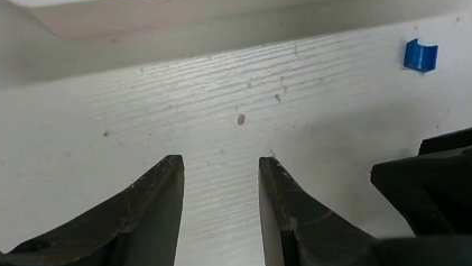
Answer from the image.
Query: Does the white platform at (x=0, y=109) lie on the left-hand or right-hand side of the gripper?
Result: left
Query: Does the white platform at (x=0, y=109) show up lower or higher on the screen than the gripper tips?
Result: higher
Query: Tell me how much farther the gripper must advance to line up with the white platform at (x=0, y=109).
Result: 0.054 m
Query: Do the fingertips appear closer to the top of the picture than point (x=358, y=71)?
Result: no
